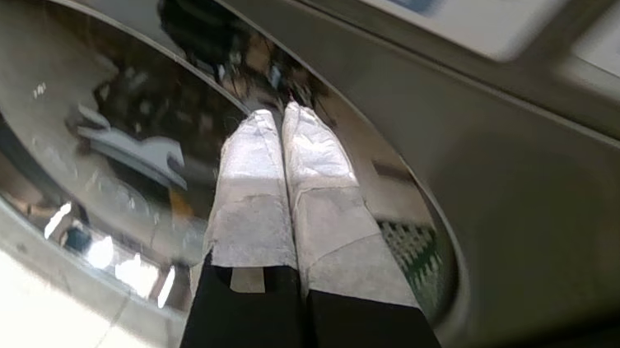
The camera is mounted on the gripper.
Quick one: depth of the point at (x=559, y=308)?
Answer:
34.8cm.
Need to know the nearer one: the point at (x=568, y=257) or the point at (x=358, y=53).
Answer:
The point at (x=358, y=53).
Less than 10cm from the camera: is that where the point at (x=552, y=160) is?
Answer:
Nope.
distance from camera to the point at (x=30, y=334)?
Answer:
87.9cm.
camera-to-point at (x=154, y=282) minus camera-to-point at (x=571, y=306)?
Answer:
28.1cm.
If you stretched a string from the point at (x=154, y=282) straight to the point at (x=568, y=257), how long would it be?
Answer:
46.7cm.
